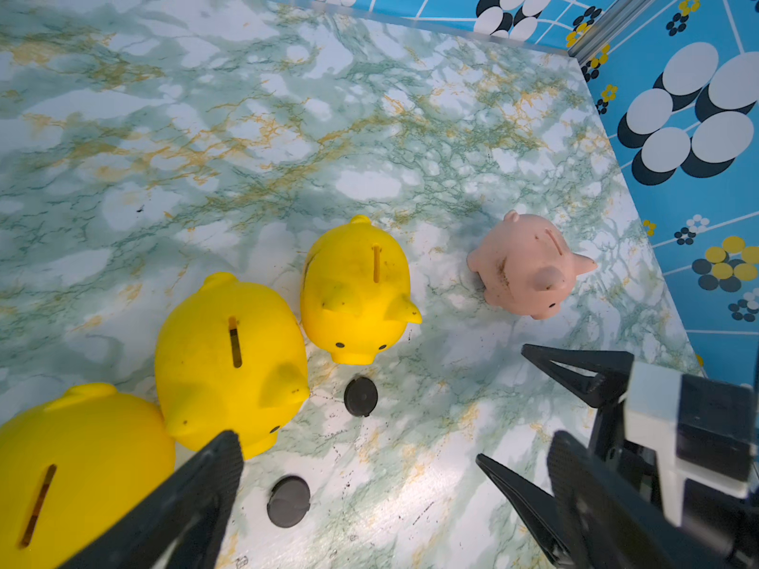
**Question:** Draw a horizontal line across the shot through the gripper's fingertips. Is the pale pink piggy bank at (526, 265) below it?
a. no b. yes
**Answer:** a. no

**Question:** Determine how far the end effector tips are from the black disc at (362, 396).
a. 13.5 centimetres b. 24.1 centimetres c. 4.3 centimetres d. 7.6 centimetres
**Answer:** b. 24.1 centimetres

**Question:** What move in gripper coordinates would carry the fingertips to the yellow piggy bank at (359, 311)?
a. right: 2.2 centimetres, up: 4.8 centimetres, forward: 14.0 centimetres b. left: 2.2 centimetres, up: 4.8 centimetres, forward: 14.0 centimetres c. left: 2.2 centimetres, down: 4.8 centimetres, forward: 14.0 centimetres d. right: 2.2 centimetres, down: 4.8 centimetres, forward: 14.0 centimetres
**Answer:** c. left: 2.2 centimetres, down: 4.8 centimetres, forward: 14.0 centimetres

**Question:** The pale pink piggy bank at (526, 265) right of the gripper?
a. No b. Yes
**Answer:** b. Yes

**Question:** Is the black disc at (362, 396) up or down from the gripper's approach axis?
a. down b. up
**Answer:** a. down

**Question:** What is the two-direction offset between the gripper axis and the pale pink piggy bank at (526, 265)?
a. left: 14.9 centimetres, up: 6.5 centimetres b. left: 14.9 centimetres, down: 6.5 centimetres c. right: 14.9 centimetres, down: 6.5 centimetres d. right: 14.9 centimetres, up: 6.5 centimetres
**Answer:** c. right: 14.9 centimetres, down: 6.5 centimetres

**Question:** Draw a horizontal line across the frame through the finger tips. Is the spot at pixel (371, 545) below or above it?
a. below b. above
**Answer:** a. below

